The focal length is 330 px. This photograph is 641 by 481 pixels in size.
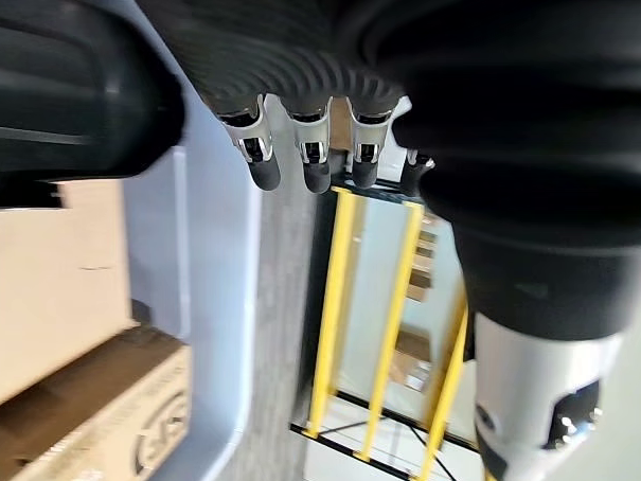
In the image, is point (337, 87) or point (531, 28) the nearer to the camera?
point (531, 28)

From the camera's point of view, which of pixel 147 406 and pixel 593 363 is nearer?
pixel 593 363

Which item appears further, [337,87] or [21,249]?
[21,249]

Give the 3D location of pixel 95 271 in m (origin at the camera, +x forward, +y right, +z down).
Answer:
(0.277, -0.182, 0.026)

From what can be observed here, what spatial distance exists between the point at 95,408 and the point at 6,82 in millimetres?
241

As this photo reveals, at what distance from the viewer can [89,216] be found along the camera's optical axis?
260mm

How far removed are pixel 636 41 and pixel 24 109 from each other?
10.30 inches

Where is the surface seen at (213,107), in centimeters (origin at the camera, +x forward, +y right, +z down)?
(11.2, -3.4, -4.3)

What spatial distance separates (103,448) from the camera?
288 millimetres

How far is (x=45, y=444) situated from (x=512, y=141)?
1.125ft

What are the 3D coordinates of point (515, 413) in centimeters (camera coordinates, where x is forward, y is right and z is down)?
(6.9, 4.2, 3.8)

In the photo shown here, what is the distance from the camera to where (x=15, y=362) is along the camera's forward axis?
240 millimetres

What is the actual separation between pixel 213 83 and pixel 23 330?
0.831 ft

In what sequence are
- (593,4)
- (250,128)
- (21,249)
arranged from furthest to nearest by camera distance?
1. (21,249)
2. (250,128)
3. (593,4)

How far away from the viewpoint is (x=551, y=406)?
64 mm

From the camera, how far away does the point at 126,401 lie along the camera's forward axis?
11.66 inches

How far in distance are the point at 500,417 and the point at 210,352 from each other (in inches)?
14.78

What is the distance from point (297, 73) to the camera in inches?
3.37

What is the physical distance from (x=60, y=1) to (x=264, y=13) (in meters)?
0.219

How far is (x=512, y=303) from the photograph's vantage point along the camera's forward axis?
61 mm

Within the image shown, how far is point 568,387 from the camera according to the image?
62 millimetres

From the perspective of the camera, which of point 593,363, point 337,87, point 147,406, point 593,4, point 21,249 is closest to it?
point 593,4

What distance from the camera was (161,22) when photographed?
77mm
